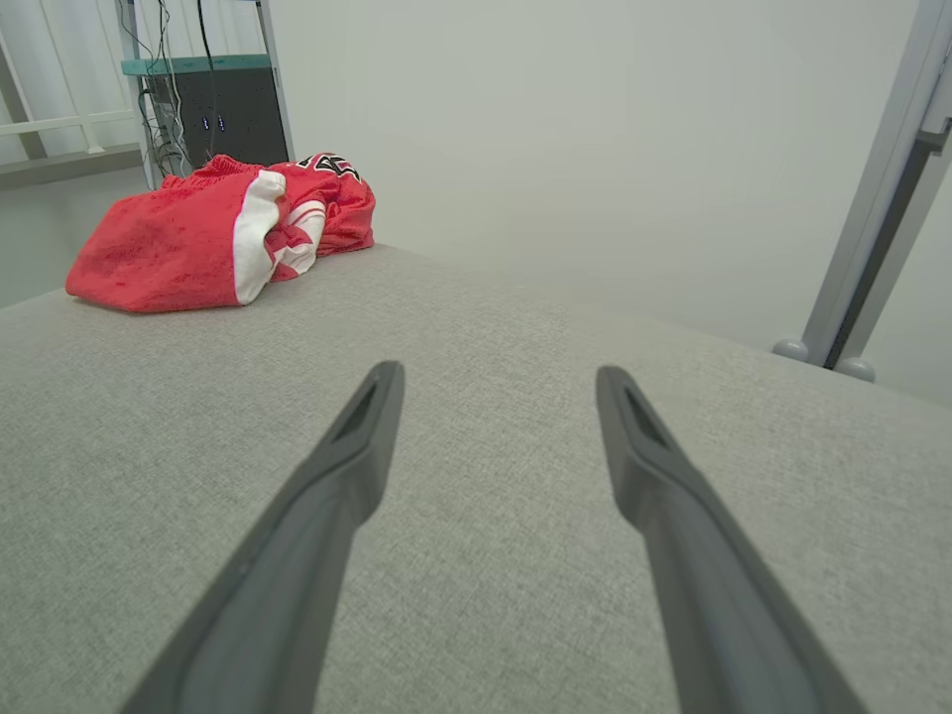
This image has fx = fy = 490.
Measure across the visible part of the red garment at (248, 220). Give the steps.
Real span ~ 26.6 cm
Endpoints: (84, 298), (355, 171)
Span in pixels = sqrt((355 - 84)**2 + (298 - 171)**2) = 299 px
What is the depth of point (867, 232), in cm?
49.9
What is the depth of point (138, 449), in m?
0.232
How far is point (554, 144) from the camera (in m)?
0.655
